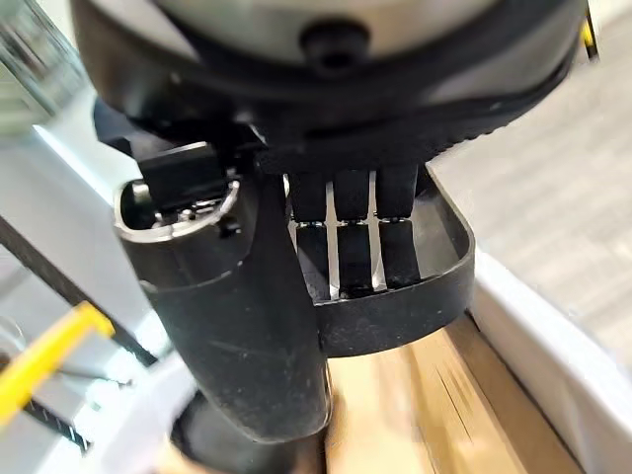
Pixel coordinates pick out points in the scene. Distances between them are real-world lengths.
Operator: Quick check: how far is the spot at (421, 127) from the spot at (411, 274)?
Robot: Roughly 62 mm.
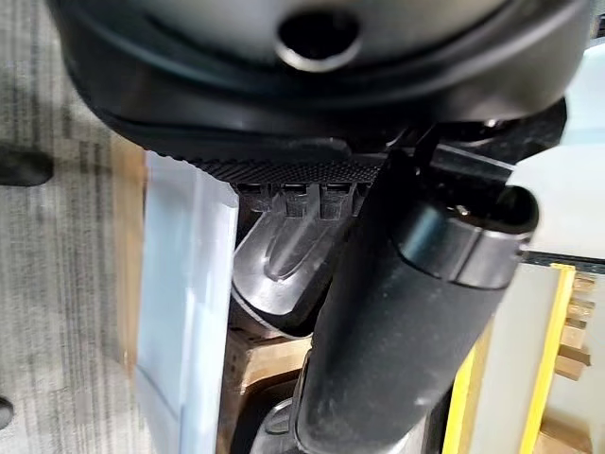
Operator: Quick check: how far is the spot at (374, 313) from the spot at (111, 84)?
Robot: Roughly 74 mm.
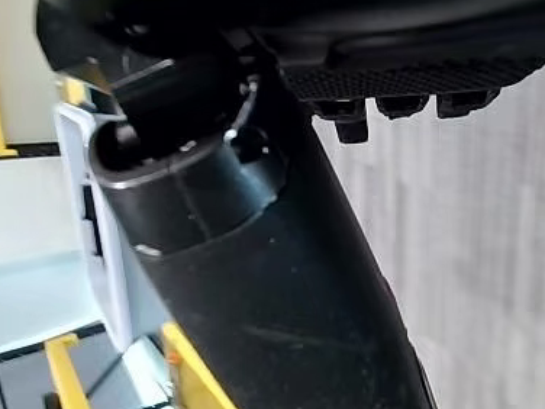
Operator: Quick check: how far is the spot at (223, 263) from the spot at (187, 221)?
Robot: Roughly 9 mm.
